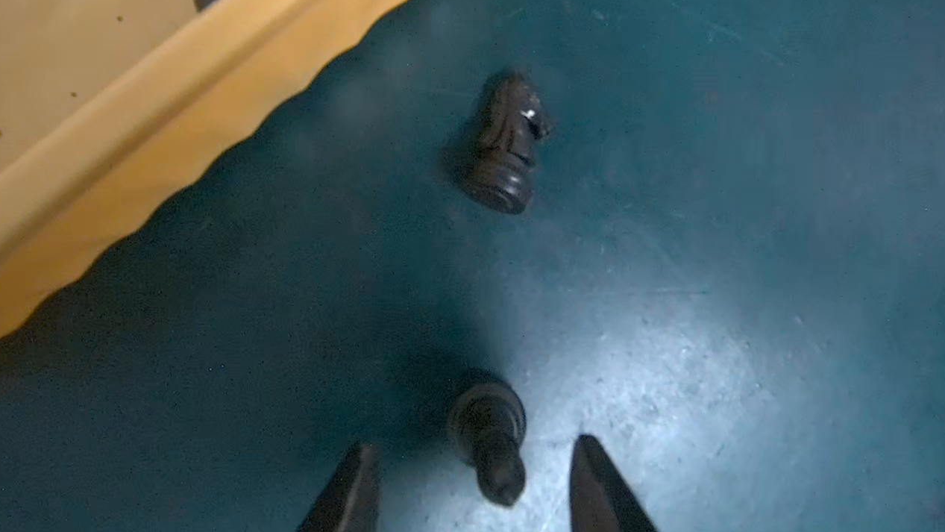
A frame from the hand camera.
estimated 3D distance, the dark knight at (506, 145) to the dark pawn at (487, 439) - 60 mm
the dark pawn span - 26 mm
